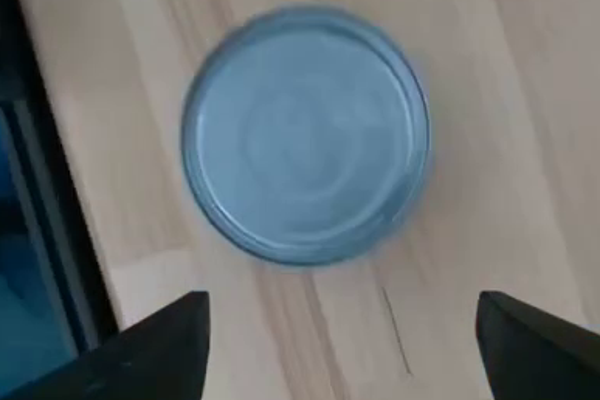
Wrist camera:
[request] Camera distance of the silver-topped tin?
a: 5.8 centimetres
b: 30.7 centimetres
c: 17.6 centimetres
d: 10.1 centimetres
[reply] c
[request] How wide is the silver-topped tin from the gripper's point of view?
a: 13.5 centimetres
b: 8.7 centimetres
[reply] b
